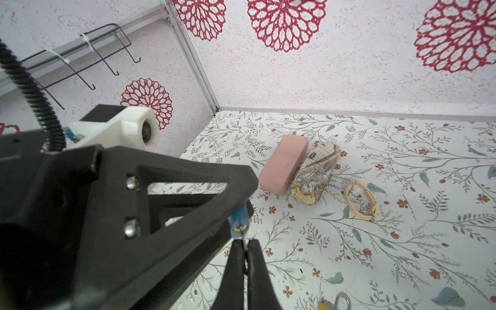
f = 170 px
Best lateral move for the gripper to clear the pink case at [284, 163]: left.
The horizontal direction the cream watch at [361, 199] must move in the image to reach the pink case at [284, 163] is left.
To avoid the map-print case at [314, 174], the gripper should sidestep left.
